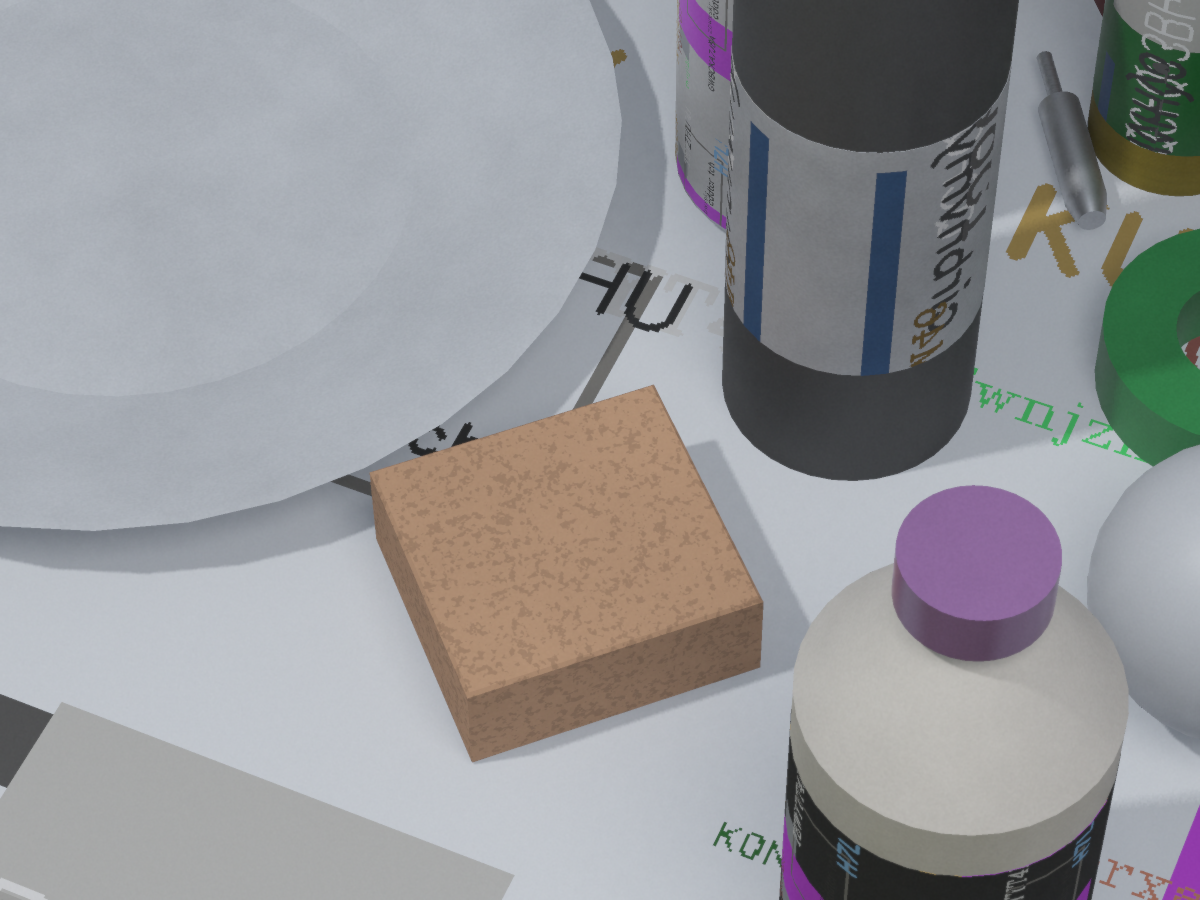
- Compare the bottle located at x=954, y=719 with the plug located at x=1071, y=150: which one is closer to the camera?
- the bottle
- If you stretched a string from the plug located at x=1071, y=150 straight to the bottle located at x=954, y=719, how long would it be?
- 0.270 meters
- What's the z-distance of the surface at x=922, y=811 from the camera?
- 0.652 meters
